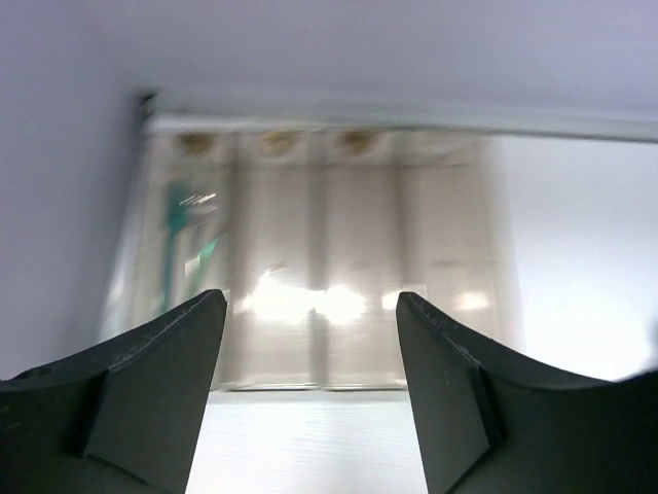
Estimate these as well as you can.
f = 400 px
1. From this vantage point, how far off is the surface at x=440, y=164? Roughly is fine.
17 inches.
2. From this vantage point, how far off is the surface at x=449, y=234? Roughly is fine.
17 inches.
3. From this vantage point, how far off is the surface at x=572, y=93? Roughly is fine.
16 inches.
4. From this vantage point, how far off is the teal utensil near x=176, y=232? Roughly is fine.
16 inches.
5. From this vantage point, how far off is the surface at x=208, y=419? Roughly is fine.
14 inches.
6. From this vantage point, how far off is the surface at x=31, y=201? Roughly is fine.
13 inches.
7. I want to know how far the surface at x=289, y=155 is from the camera. Roughly is fine.
16 inches.
8. So how far away from us is the surface at x=557, y=83 in this picture? Roughly is fine.
16 inches.
